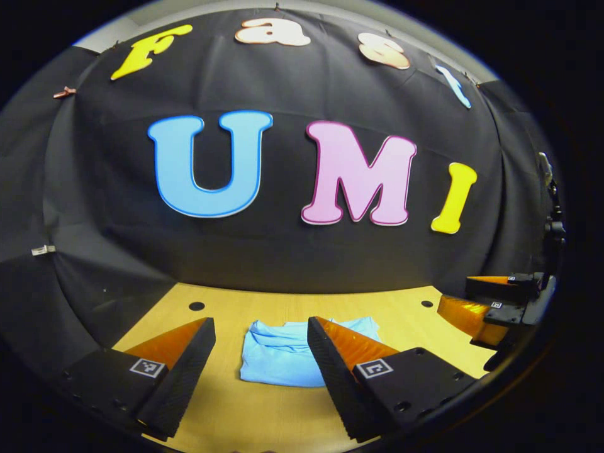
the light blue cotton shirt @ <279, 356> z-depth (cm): 39.0
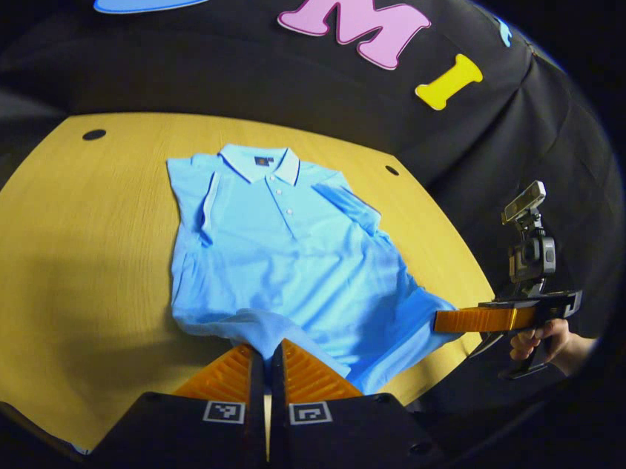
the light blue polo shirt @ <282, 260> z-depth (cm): 30.8
